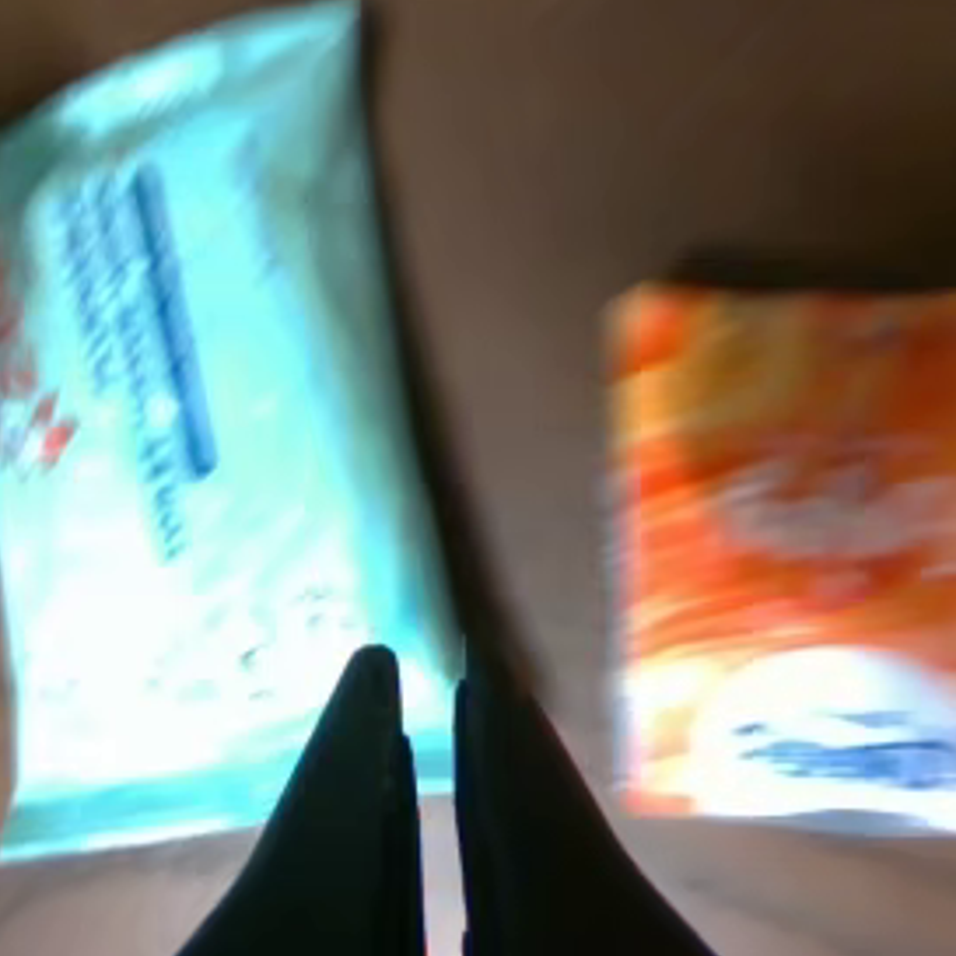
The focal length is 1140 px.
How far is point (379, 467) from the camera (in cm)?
17.2
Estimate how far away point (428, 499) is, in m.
0.192
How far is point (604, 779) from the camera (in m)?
0.181
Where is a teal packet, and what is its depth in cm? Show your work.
Location: (211, 516)
Edge pixels: (122, 59), (241, 824)
Size in the image = √((241 − 122)² + (824 − 59)²) = 774 px
Actual size ≈ 12.7 cm
Depth = focal length × actual size ÷ size in the image = 1140 × 12.7 ÷ 774 = 18.7 cm
